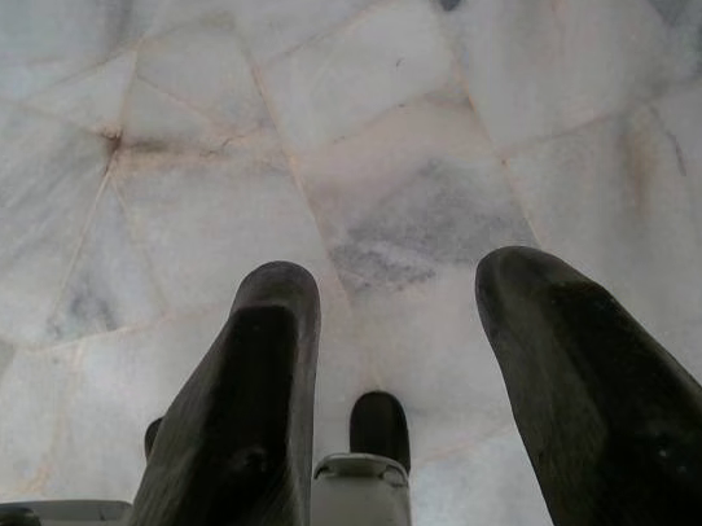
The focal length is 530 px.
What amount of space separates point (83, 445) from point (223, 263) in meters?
0.308

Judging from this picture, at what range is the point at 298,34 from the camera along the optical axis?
746mm

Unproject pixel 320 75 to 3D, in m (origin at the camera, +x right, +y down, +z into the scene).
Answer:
(-0.042, -0.260, 0.733)

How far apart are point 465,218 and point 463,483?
33.4 centimetres

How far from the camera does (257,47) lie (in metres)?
0.749

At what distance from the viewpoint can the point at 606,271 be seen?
26.03 inches

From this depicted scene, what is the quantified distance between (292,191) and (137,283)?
9.73 inches

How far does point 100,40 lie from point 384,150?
1.523ft

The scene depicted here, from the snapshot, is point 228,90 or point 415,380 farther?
point 228,90

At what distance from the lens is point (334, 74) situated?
731 mm

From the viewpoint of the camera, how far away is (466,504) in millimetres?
633

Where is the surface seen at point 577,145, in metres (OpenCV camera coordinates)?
(0.297, -0.153, 0.687)

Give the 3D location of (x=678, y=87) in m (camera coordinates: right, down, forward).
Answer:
(0.429, -0.230, 0.689)

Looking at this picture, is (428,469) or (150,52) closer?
(428,469)

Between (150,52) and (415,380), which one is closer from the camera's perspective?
(415,380)

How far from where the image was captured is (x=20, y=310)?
2.387ft

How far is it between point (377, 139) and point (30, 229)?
51.3 centimetres

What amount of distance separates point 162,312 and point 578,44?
0.667 m

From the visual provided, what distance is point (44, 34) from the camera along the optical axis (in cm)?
80.0

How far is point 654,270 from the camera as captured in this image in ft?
2.158

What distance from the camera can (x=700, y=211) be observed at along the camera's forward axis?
2.179ft
